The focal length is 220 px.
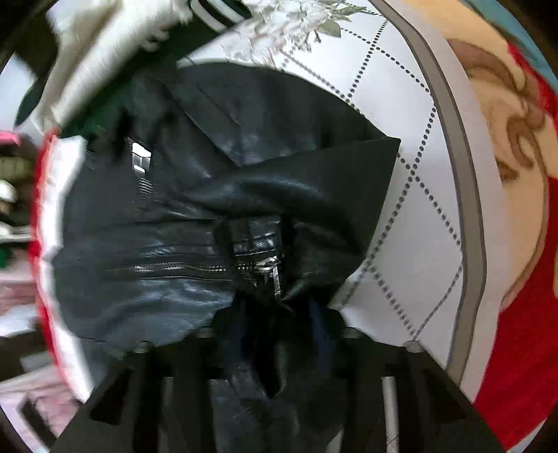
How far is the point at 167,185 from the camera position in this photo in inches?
5.01
